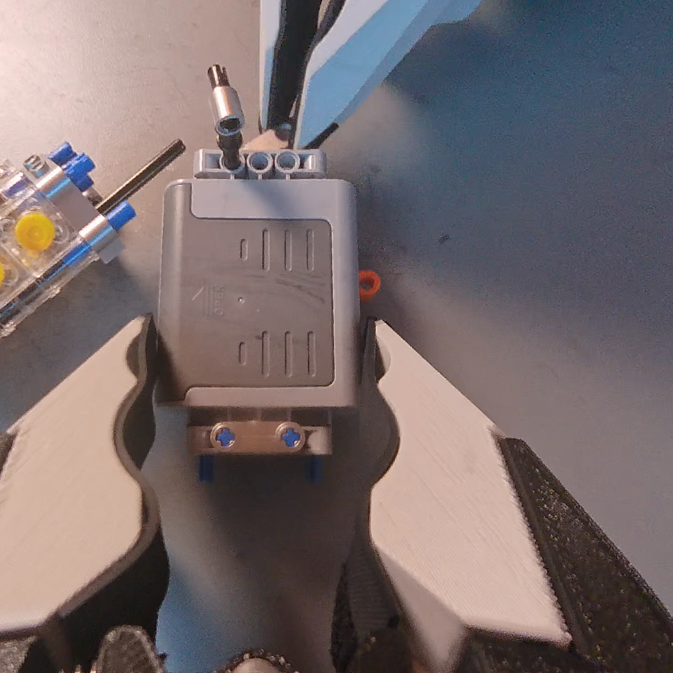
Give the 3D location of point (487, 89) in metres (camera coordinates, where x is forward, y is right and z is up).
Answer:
(0.198, 0.051, 0.088)

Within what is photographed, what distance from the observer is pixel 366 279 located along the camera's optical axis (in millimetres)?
156

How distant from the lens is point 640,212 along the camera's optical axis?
0.193m

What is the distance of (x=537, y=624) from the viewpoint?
64mm

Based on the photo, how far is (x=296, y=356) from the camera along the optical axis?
0.423 ft

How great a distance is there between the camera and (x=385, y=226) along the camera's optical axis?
7.03 inches

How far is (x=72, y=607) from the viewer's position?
0.056 metres

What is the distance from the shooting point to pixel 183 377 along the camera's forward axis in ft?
0.403

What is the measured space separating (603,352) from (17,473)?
174mm

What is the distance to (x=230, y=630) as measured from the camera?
138 mm

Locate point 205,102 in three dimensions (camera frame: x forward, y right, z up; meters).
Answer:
(0.181, -0.050, 0.084)

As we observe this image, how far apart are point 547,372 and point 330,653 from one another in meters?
0.111

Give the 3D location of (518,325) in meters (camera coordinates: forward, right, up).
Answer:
(0.176, 0.058, 0.002)

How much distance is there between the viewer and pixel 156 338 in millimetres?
127
